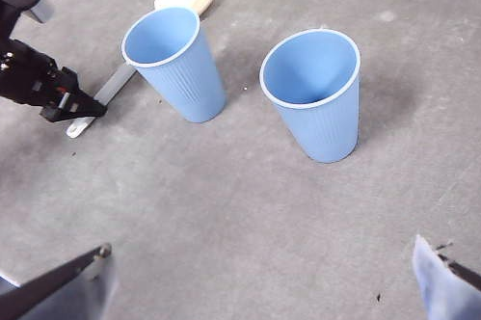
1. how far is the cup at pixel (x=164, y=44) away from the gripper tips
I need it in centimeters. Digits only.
38.5
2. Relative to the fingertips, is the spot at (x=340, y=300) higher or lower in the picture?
lower
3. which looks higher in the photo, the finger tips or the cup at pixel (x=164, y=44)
the cup at pixel (x=164, y=44)
